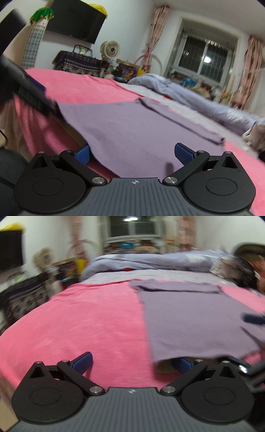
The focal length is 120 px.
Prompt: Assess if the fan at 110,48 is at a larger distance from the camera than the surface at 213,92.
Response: no

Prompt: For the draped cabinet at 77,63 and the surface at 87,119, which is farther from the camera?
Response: That would be the draped cabinet at 77,63.

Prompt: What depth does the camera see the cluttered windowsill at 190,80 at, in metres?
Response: Close to 2.83 m.

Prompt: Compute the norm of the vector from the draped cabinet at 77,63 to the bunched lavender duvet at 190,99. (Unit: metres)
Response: My estimate is 1.34 m.

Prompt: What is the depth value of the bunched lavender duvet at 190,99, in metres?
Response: It's about 1.07 m away.

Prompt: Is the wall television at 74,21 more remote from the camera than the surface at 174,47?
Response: no

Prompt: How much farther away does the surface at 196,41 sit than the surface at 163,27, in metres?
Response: Depth difference is 0.38 m.

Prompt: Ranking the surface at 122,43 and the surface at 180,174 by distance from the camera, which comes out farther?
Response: the surface at 122,43

